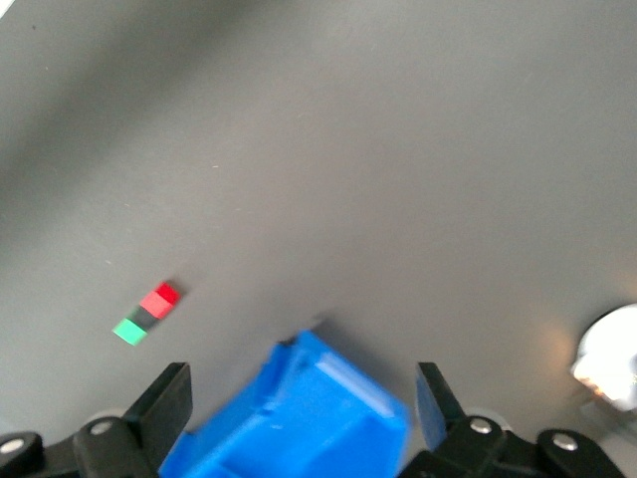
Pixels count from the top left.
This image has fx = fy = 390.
1. I want to know how far the surface at x=386, y=177 is from the surface at x=411, y=204. Give it in mm.
58
2. At what distance from the camera does the surface at x=326, y=329 appear, in mm?
652
3. How far back from the lens is the surface at x=525, y=265, in mm?
629
4. Checking: how far is the surface at x=308, y=268 from my camera right now, in mm?
612
